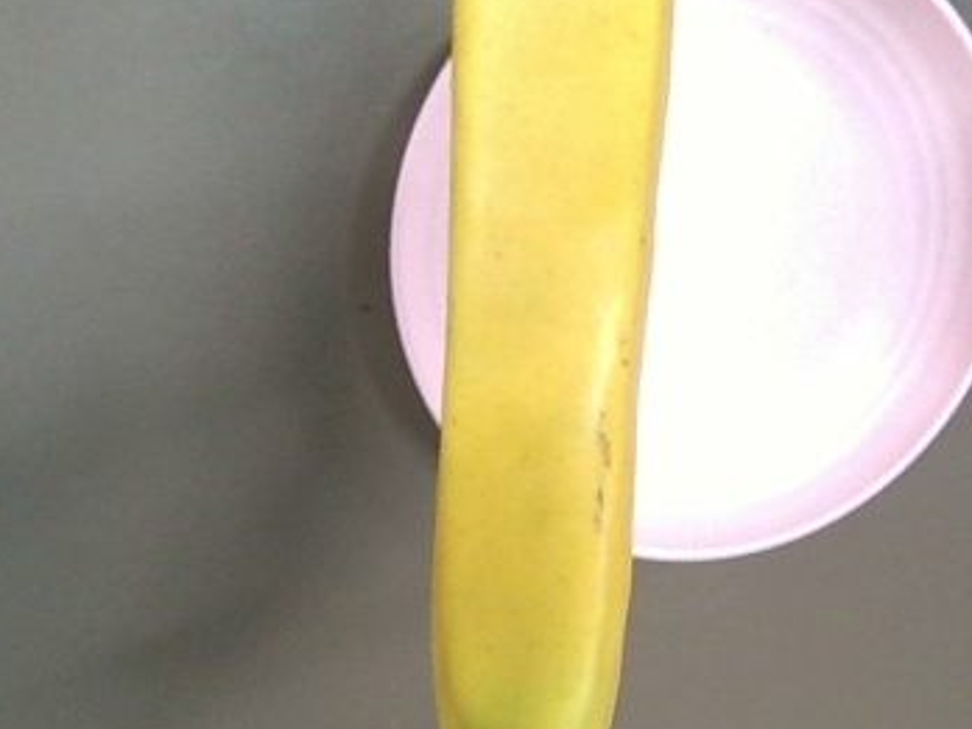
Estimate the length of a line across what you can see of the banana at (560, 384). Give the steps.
Physical size ~ 2.7 cm
Edge pixels: (446, 380), (636, 388)
Size in the image = sqrt((636 - 446)**2 + (388 - 380)**2) = 190 px
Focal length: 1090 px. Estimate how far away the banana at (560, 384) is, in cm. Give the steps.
Distance = focal length * physical size / size in the image = 1090 * 2.7 / 190 = 15.5 cm
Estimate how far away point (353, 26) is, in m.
0.303
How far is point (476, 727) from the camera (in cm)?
15.4
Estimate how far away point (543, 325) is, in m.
0.151
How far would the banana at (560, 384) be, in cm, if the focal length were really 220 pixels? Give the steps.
Distance = focal length * physical size / size in the image = 220 * 2.7 / 190 = 3.1 cm
